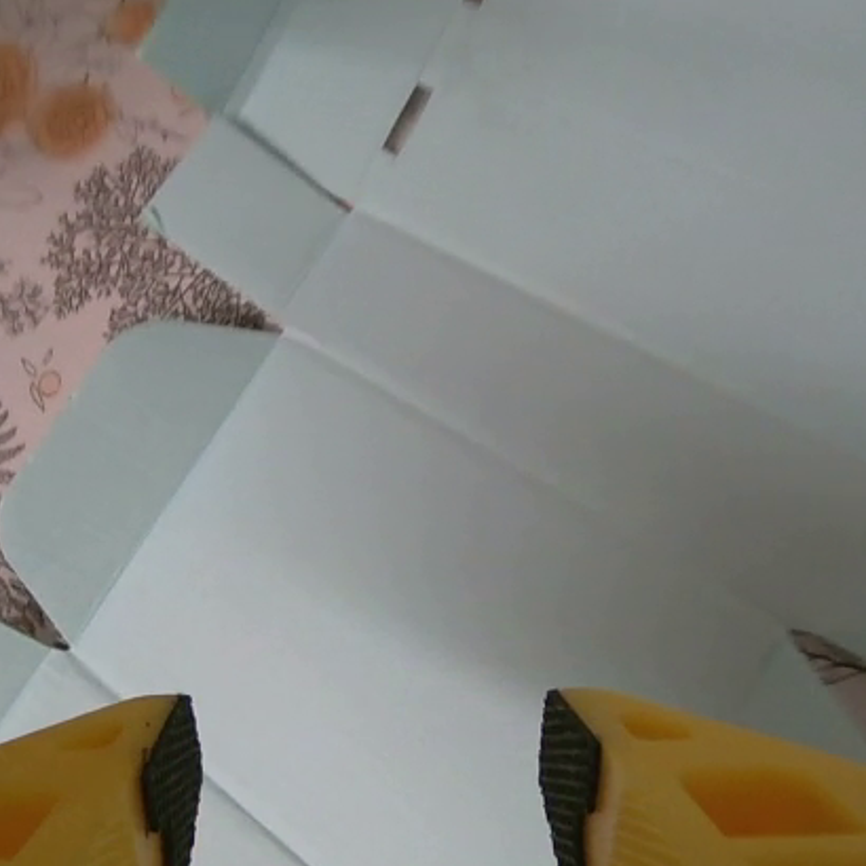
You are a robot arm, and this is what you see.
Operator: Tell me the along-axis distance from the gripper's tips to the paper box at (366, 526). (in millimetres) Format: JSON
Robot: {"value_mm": 103}
